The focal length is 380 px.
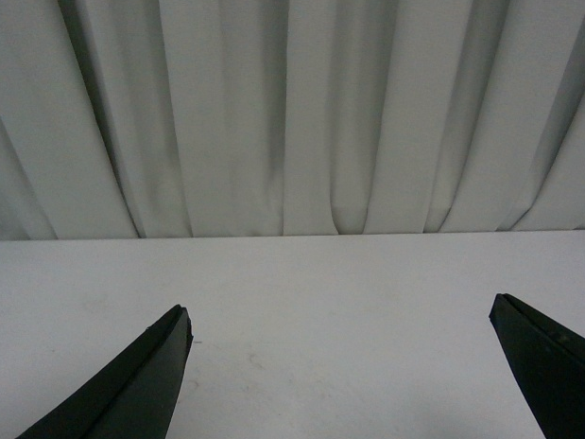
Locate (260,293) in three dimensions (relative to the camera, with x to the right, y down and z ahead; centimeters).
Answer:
(-4.3, 10.0, 50.7)

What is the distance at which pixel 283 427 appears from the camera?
0.341 metres

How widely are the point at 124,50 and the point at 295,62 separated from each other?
0.207 meters

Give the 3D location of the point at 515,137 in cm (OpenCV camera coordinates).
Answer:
(29.6, -10.9, 49.5)

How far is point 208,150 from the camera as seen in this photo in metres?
0.521

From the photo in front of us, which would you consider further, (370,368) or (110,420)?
(370,368)

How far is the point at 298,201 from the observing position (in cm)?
57.8

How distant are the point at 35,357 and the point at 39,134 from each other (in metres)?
0.288

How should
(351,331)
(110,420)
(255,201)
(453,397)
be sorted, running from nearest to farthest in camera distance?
(110,420)
(453,397)
(351,331)
(255,201)

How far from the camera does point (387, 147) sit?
0.509 m

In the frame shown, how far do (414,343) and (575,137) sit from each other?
1.174ft

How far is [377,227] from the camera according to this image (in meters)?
0.617

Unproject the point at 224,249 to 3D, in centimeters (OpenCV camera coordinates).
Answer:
(-10.8, 4.8, 60.1)

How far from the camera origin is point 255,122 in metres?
0.503

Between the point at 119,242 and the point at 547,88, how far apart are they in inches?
25.67

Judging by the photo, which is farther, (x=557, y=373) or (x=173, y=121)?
(x=173, y=121)

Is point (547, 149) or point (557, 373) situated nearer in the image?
point (557, 373)

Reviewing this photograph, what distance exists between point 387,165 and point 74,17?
434 millimetres

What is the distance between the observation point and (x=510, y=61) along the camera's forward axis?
1.444 feet

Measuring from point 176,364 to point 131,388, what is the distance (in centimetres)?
2.0

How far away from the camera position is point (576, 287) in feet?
1.662

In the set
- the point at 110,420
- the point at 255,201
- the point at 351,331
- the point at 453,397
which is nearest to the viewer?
the point at 110,420

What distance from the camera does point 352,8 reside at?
428 millimetres
